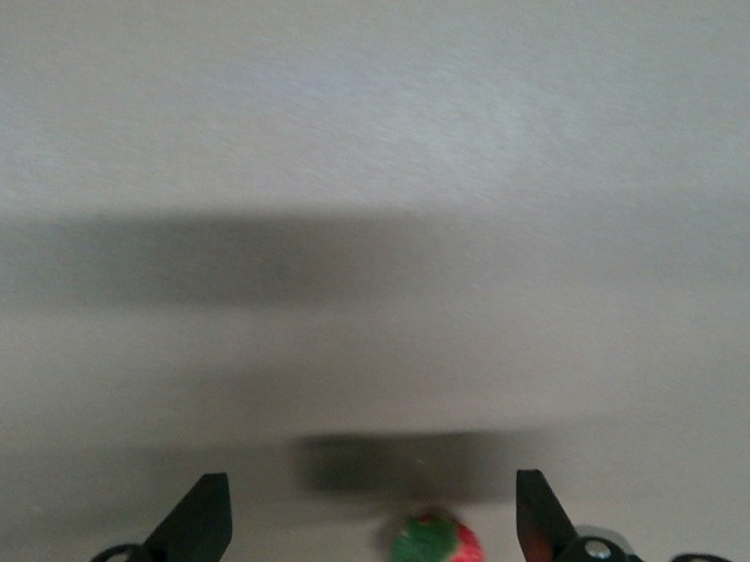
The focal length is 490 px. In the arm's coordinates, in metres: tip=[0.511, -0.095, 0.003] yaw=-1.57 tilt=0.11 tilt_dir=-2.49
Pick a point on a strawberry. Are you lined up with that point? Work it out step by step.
Strawberry: at (435, 557)
Where the gripper would land: (374, 465)
Error right in the image ≈ 0.019 m
Error up in the image ≈ -0.022 m
Image right, in the arm's axes = (cos(yaw), sin(yaw)) = (cos(-1.57), sin(-1.57)) = (0.001, -1.000)
Image up, in the arm's axes = (-sin(yaw), cos(yaw)) = (1.000, 0.001)
Move = error right × image right + error up × image up = 0.019 × (0.001, -1.000) + (-0.022) × (1.000, 0.001) = (-0.022, -0.019) m
Target = tip + move = (0.511, -0.095) + (-0.022, -0.019) = (0.489, -0.114) m
Length of the move = √((-0.022)² + (-0.019)²) = 0.029 m
Lined up (within 0.02 m)? 0.029 ≥ 0.02, so no
